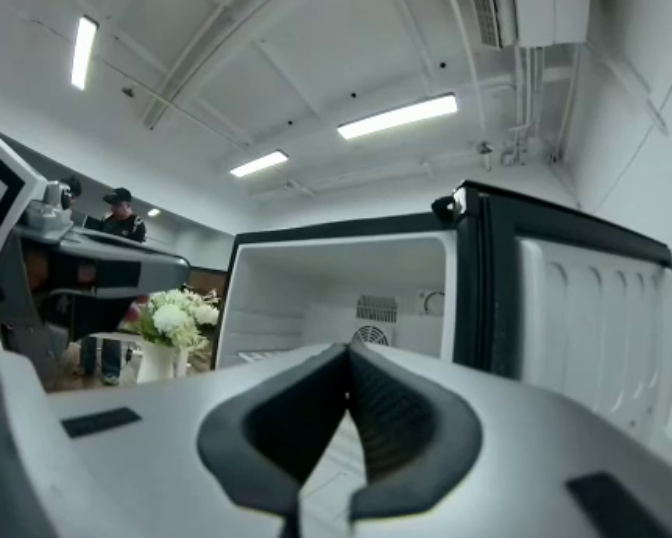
how far is the point at (481, 166) from the point at (220, 31) in real life
Answer:
~11.6 ft.
Does this frame include the fridge?
Answer:
Yes.
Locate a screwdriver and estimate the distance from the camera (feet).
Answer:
Not in frame.
